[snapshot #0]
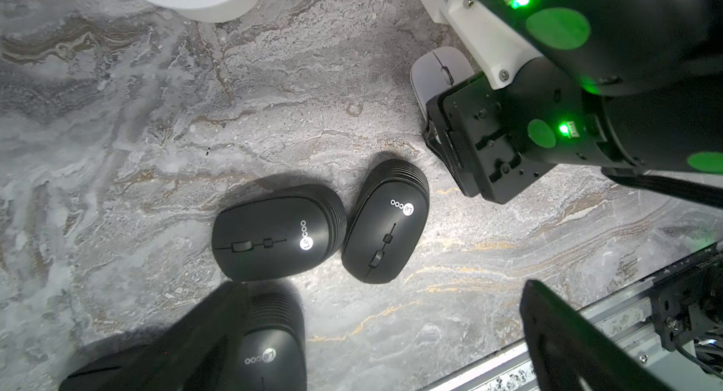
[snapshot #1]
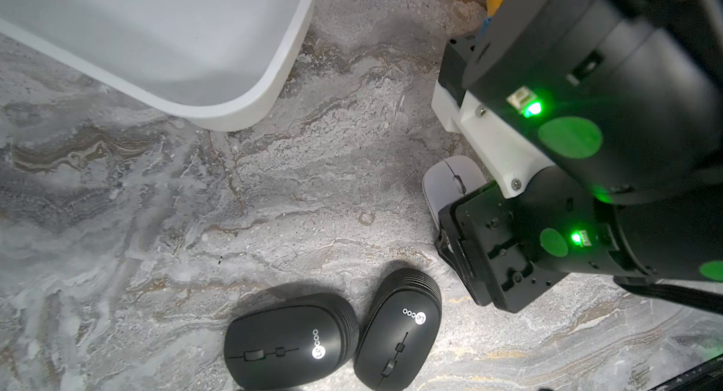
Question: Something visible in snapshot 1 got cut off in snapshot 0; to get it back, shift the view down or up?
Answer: Up.

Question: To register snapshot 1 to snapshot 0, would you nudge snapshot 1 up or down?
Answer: Up.

